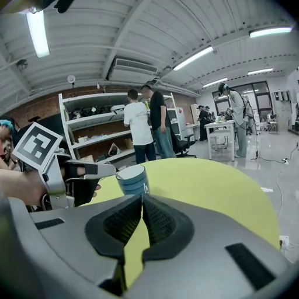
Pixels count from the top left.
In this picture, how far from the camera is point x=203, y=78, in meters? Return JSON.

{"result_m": 4.23}

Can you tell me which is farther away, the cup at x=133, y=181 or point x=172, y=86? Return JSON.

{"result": "point x=172, y=86"}

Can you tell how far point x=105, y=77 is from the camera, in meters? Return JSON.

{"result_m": 2.48}

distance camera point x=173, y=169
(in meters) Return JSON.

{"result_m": 0.50}

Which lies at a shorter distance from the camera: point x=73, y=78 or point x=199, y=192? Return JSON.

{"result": "point x=199, y=192"}

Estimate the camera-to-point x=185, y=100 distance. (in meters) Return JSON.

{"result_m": 5.96}

